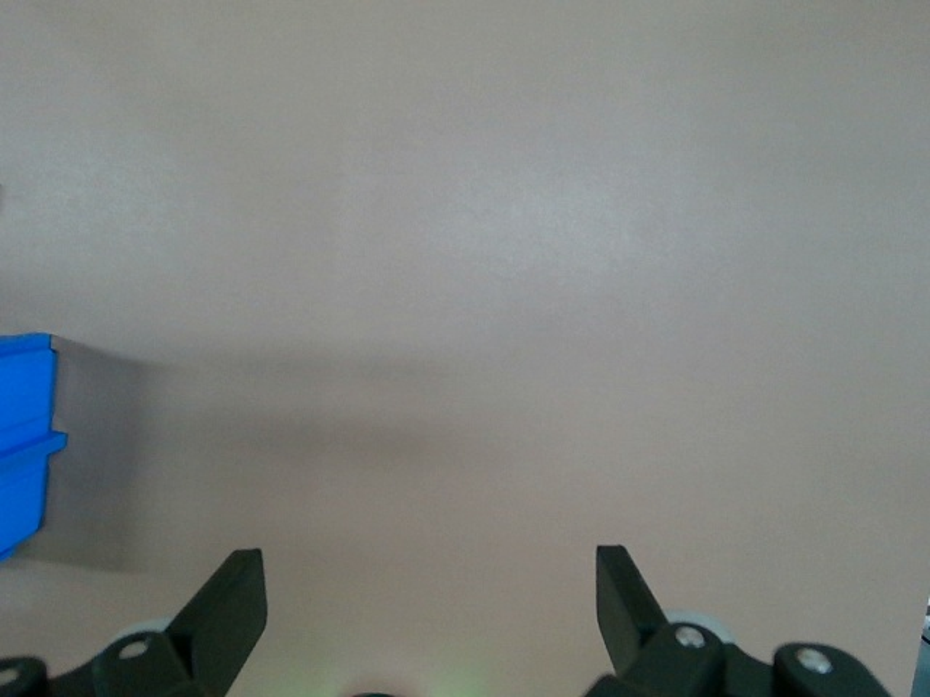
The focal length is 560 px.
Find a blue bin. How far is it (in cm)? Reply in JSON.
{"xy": [26, 356], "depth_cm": 60.4}
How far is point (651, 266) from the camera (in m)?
0.643
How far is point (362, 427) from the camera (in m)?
0.669
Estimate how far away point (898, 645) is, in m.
0.710
